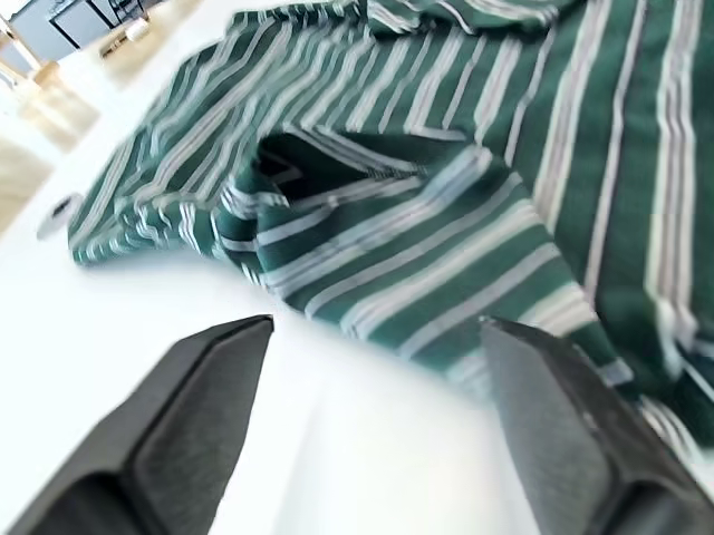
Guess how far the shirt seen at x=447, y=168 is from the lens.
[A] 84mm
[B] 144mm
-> [B] 144mm
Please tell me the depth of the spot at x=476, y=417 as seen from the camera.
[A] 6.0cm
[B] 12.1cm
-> [B] 12.1cm
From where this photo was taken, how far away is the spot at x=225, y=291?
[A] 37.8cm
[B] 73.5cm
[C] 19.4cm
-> [C] 19.4cm
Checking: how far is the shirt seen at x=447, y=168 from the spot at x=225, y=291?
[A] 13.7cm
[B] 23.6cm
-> [A] 13.7cm
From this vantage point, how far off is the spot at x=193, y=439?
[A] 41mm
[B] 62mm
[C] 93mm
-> [B] 62mm
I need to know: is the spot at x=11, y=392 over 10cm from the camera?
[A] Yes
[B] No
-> [A] Yes
